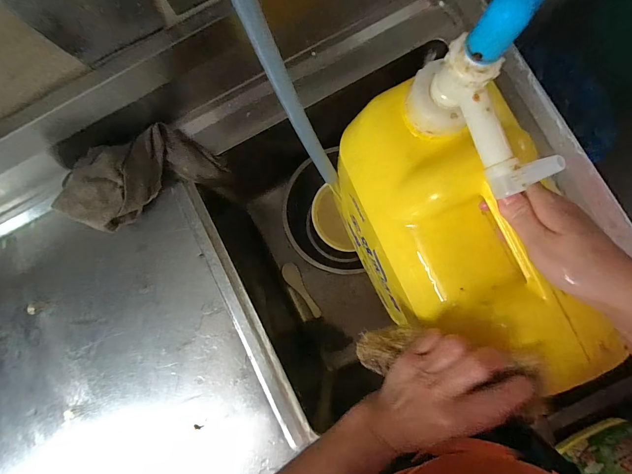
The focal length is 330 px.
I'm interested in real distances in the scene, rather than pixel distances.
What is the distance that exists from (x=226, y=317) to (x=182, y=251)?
126 mm

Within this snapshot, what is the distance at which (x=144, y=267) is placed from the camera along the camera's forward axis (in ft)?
1.69

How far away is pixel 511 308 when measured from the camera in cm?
28.9

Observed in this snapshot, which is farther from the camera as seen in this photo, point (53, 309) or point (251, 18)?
point (53, 309)

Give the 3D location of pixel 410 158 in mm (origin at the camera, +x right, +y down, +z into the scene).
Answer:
(91, -76, 316)

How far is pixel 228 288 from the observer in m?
0.50

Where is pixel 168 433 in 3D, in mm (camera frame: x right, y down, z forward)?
(-261, 347, 575)

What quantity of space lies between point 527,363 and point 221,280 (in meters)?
0.40

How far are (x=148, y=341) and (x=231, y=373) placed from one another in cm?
14.0

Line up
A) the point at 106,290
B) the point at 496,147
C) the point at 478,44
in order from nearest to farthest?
the point at 478,44
the point at 496,147
the point at 106,290

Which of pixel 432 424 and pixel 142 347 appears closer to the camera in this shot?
pixel 432 424

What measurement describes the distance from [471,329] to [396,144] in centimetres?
18.9

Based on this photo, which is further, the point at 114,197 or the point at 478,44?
the point at 114,197

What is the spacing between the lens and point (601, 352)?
27.0 centimetres

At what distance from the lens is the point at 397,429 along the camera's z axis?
0.29m

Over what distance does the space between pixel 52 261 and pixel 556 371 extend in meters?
0.74

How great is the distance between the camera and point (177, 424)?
57.9 cm

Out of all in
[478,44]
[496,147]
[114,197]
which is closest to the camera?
[478,44]

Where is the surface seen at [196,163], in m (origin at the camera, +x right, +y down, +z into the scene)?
(-0.190, -0.116, 0.517)

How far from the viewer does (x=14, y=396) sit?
53.1cm

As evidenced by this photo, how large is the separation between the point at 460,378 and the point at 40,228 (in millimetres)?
661

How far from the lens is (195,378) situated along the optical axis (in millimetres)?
495

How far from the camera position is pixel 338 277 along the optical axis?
2.527 ft
